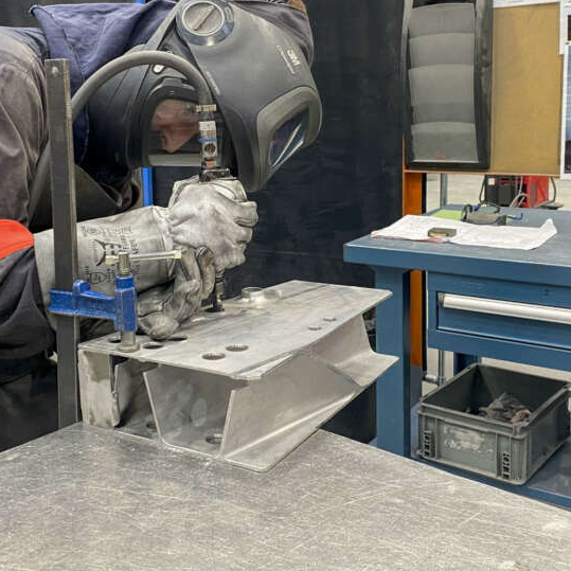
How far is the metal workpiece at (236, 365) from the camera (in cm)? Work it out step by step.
Endpoints: (79, 387), (390, 295)
Physical size: about 39.9 cm
Apparent size = sqrt((390 - 79)^2 + (387 - 295)^2) = 324 px
Focal length: about 720 px
Depth = focal length * physical size / apparent size = 720 * 39.9 / 324 = 88.7 cm
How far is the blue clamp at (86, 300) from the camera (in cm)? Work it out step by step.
Endpoints: (48, 307), (136, 303)
Physical size: about 10.7 cm
Apparent size = sqrt((136 - 48)^2 + (307 - 303)^2) = 88 px
Depth = focal length * physical size / apparent size = 720 * 10.7 / 88 = 87.5 cm
